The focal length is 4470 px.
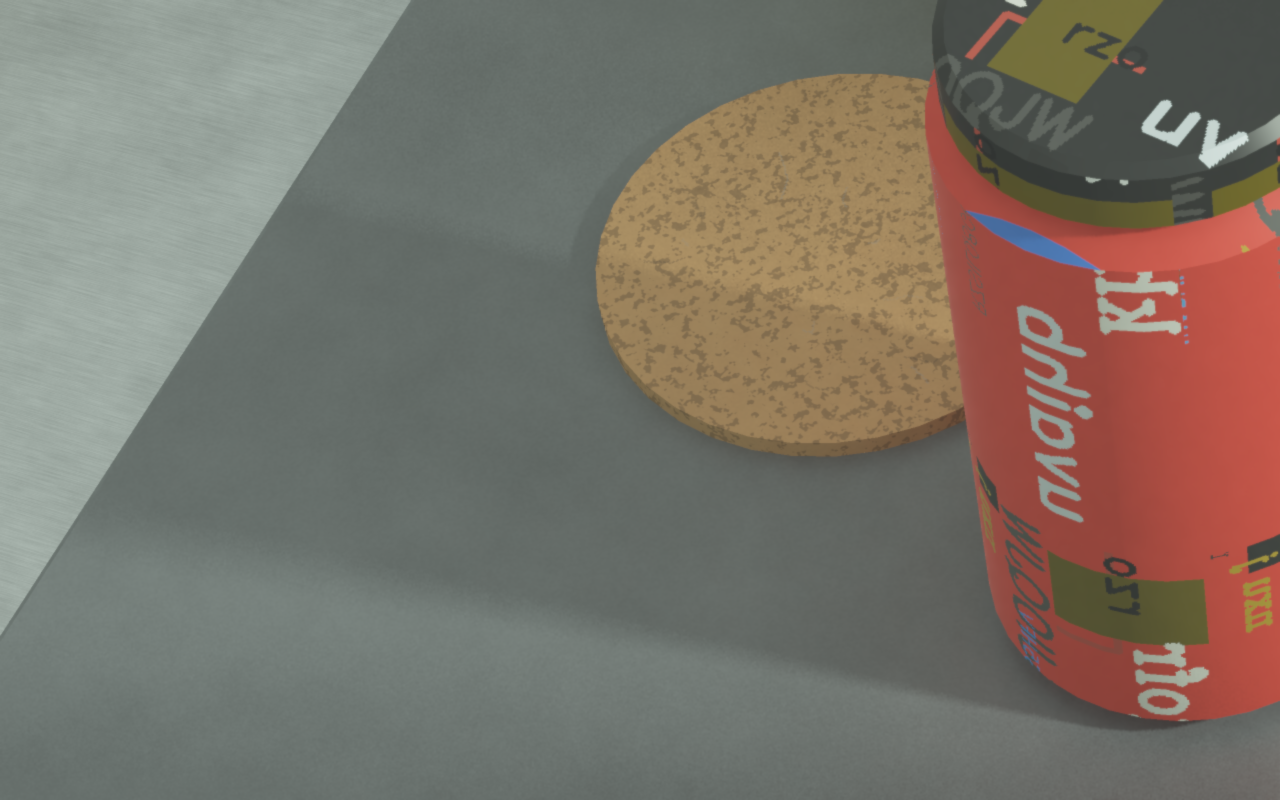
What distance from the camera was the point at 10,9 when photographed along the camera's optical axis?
1.944 m

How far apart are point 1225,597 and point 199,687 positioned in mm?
193

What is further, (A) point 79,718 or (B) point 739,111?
(B) point 739,111

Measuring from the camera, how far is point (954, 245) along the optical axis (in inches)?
28.00

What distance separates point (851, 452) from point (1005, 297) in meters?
0.131

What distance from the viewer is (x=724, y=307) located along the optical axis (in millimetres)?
853

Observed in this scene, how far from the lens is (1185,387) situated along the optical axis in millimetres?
705

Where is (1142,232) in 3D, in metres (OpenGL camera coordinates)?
(0.077, 0.026, -0.683)

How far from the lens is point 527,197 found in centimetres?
88.4

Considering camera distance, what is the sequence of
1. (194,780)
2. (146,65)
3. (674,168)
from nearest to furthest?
(194,780)
(674,168)
(146,65)

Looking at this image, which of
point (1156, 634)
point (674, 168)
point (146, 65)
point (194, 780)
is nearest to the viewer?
point (1156, 634)

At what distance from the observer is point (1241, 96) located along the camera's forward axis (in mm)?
677

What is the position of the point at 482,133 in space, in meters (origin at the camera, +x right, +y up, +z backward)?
(-0.032, 0.053, -0.897)

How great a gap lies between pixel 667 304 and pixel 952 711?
0.359ft

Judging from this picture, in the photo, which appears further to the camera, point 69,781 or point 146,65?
point 146,65

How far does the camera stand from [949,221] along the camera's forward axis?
0.708 m

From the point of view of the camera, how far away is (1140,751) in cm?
78.1

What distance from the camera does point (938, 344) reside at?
2.755 ft

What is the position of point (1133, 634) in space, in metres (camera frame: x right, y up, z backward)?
(0.084, -0.040, -0.759)

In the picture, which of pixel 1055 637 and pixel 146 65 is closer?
pixel 1055 637

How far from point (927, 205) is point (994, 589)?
0.332ft

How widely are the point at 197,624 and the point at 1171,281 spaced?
22.5 cm

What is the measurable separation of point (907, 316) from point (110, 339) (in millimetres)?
1005
